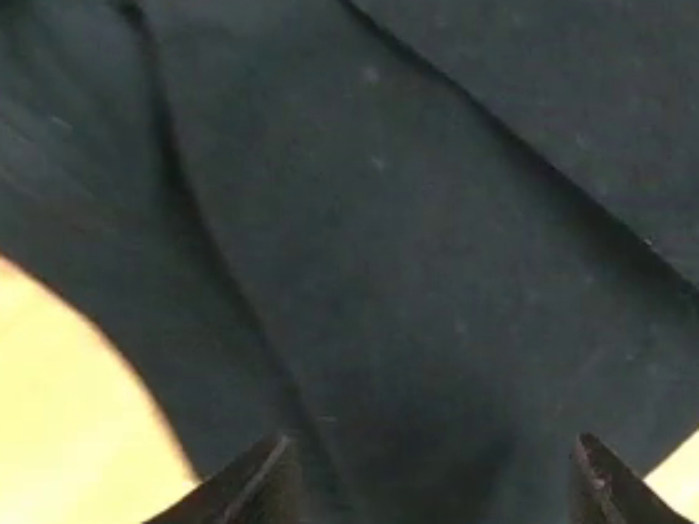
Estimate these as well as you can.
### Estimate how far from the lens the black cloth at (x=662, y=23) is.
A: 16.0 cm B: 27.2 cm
A

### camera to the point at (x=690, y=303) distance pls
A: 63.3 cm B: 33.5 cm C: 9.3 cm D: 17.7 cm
D

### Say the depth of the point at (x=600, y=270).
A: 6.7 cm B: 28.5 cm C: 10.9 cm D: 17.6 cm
D

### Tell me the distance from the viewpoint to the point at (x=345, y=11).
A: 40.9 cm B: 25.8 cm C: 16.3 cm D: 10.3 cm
C

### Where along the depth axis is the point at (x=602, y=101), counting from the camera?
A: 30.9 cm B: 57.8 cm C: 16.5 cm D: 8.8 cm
C

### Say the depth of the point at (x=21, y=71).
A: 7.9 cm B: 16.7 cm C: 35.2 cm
B

